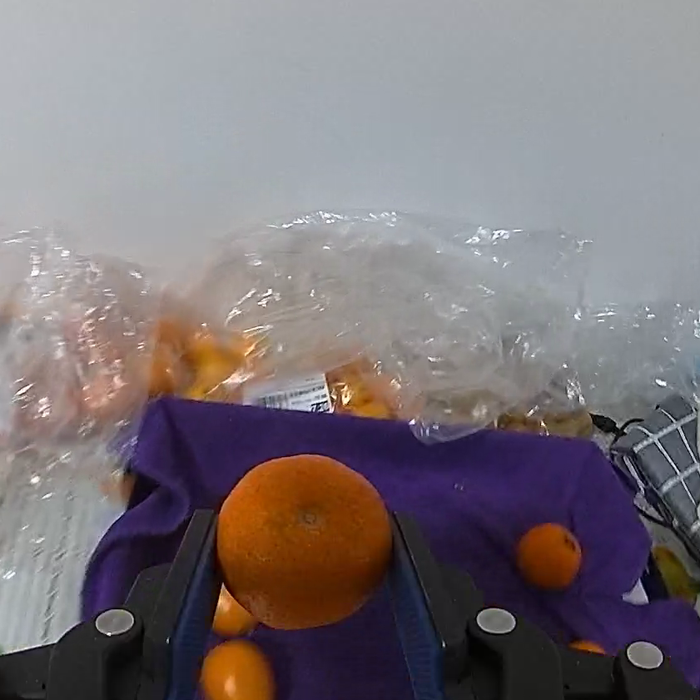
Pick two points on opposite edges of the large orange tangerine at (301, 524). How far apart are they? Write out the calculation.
Physical span ~ 4.0 cm
Edge pixels: (292, 456), (316, 628)
Span in pixels = sqrt((316 - 292)**2 + (628 - 456)**2) = 174 px
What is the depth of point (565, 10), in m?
0.262
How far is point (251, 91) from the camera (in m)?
0.300
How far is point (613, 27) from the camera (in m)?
0.267
